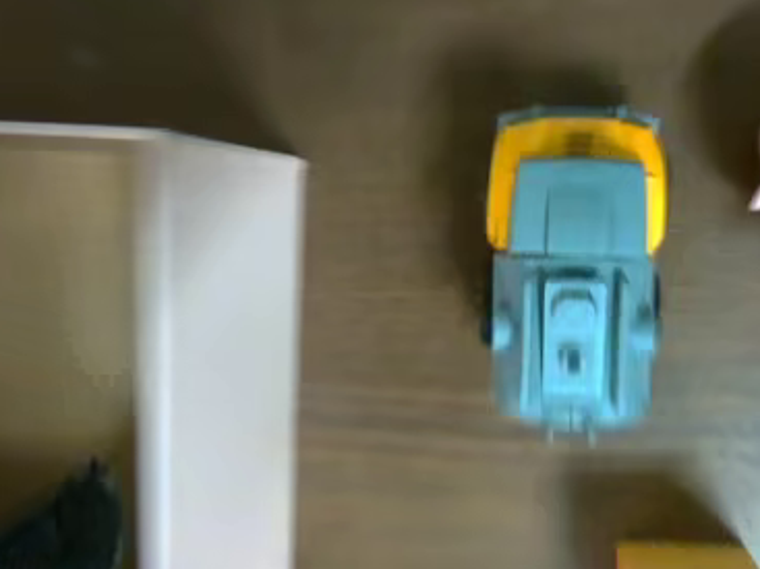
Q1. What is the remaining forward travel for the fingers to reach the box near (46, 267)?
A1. 19.1 cm ahead.

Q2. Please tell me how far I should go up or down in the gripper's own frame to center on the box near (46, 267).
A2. Go 5.5 cm down.

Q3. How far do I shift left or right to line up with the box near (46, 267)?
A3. About 17.7 cm left, I think.

